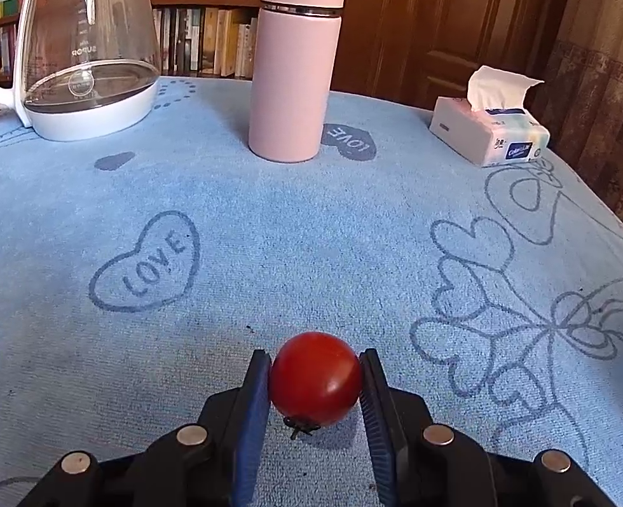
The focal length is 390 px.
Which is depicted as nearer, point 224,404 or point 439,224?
point 224,404

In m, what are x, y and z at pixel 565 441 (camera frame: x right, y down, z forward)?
(0.130, 0.096, 0.152)

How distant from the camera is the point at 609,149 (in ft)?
2.35

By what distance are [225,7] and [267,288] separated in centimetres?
106.6

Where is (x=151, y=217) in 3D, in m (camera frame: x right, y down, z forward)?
(-0.101, -0.023, 0.232)

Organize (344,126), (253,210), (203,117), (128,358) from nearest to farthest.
1. (128,358)
2. (253,210)
3. (203,117)
4. (344,126)

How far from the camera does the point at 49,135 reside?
291mm

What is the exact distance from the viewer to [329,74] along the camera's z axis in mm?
292

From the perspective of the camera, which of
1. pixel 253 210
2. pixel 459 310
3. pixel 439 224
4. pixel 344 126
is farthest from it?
pixel 344 126

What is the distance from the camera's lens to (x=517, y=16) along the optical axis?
95.4cm

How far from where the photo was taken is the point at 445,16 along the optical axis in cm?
101.4

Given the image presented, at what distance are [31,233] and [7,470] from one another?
0.492 ft

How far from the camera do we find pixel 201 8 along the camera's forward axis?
0.98m

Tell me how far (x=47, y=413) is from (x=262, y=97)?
0.26 m

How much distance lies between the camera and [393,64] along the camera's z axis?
1.14 metres

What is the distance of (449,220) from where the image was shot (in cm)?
28.3

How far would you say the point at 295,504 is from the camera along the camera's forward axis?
0.12 metres

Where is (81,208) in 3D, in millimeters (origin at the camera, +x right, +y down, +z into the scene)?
(-153, -31, 228)

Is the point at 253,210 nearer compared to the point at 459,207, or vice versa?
the point at 253,210

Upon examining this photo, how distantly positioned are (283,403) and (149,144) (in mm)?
270

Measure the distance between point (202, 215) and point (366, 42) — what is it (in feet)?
3.67

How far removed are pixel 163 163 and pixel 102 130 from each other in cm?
9.1

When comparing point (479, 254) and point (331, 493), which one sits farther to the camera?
point (479, 254)
